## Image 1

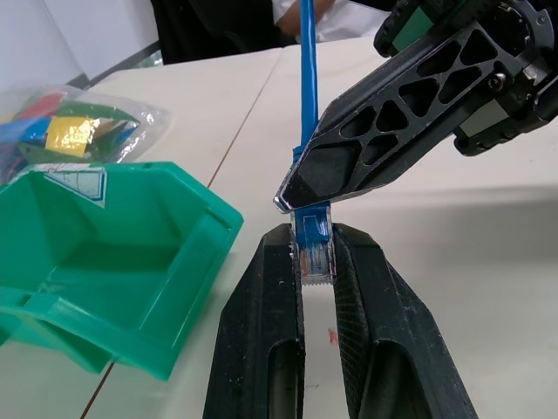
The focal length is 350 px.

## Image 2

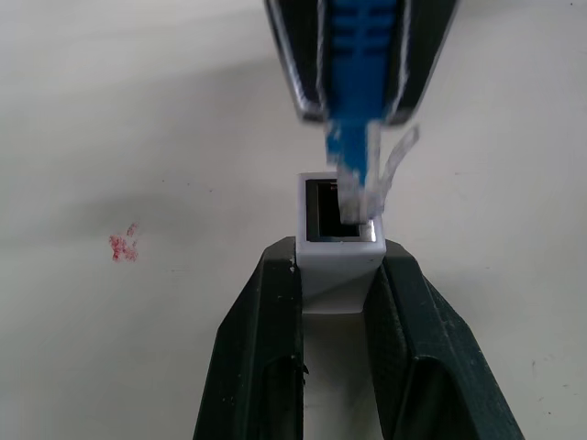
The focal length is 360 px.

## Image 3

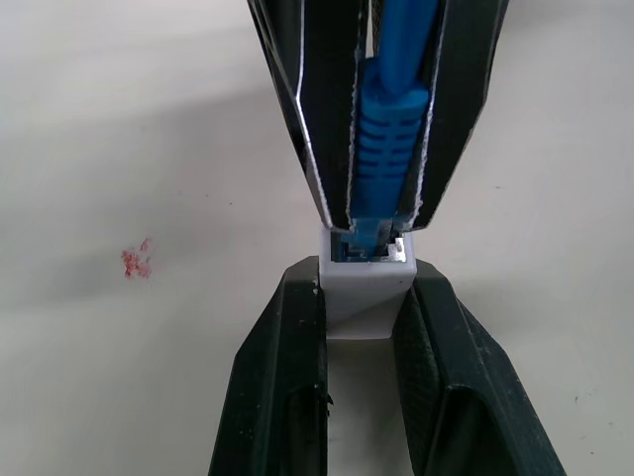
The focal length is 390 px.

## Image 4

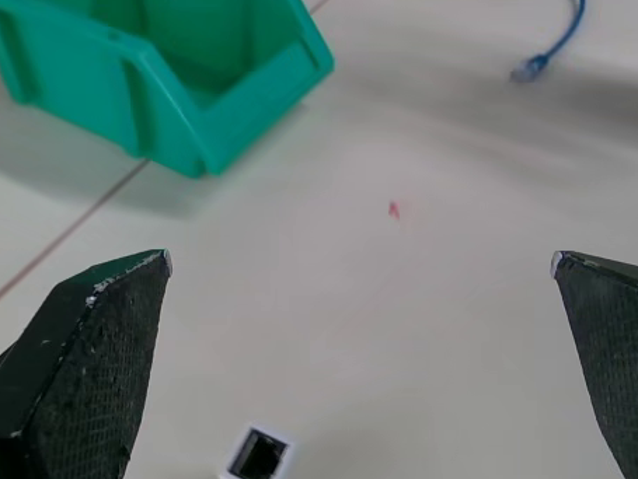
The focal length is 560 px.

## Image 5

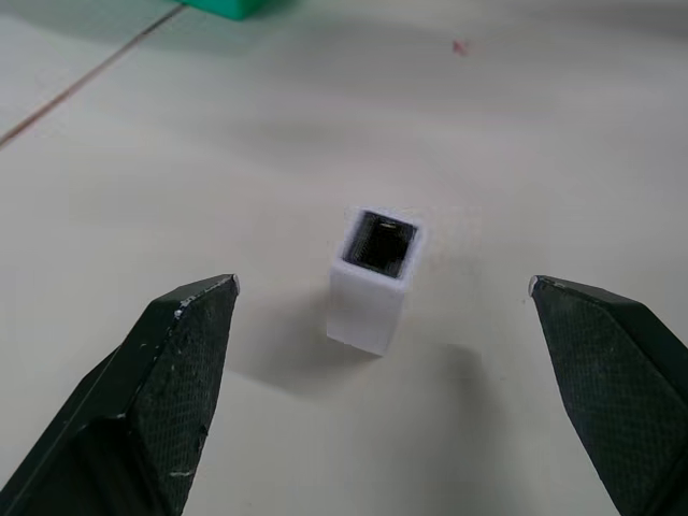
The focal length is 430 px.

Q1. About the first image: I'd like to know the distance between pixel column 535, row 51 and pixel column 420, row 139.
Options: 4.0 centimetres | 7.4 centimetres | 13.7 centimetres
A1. 4.0 centimetres

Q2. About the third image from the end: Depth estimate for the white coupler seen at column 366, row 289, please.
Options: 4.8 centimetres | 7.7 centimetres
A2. 7.7 centimetres

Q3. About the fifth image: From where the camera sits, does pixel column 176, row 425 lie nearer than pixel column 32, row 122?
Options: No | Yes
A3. Yes

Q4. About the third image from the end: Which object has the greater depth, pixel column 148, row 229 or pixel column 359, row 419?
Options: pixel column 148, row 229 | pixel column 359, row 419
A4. pixel column 148, row 229

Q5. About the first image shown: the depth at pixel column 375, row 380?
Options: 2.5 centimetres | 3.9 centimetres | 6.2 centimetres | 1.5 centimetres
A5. 6.2 centimetres

